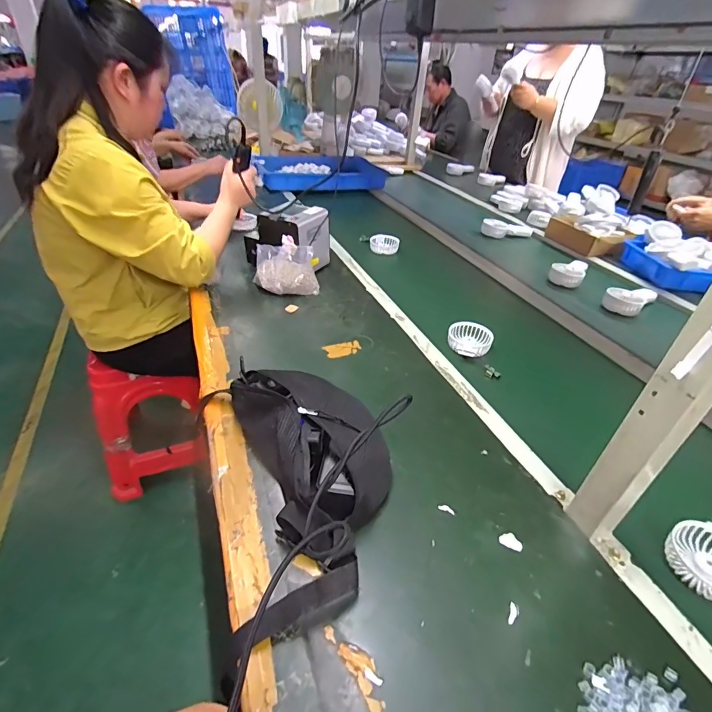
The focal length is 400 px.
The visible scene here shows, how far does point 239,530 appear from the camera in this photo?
47.1cm

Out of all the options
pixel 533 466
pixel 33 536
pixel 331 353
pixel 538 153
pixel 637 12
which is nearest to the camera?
pixel 533 466

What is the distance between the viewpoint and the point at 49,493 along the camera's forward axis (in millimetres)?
1225

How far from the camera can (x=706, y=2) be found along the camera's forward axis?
127.7 cm

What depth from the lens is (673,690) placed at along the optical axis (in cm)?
35.8

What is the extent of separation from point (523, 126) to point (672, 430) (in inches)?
73.36

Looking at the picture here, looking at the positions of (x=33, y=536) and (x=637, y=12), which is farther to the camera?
(x=637, y=12)

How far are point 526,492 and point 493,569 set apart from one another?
0.122m

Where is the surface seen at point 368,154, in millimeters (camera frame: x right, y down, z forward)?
(66, -1106, 2197)

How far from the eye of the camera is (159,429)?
133.3cm

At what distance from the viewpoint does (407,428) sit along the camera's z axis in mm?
605

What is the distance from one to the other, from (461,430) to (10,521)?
1.299 metres

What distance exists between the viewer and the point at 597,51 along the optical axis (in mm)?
1593

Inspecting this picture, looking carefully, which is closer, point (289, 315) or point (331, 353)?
point (331, 353)

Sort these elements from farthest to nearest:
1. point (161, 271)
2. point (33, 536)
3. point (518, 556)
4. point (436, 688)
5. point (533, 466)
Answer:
point (33, 536)
point (161, 271)
point (533, 466)
point (518, 556)
point (436, 688)

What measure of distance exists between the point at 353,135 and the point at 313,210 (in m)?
1.475

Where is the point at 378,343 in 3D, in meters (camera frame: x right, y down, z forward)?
(0.043, -0.023, 0.778)

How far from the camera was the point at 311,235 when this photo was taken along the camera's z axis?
923 millimetres

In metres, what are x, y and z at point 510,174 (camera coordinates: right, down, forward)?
(0.746, -0.876, 1.926)

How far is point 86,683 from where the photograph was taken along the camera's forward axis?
2.941 feet

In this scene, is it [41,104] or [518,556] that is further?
[41,104]

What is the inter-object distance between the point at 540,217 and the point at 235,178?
43.87 inches

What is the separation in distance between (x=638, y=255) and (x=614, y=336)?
374 millimetres
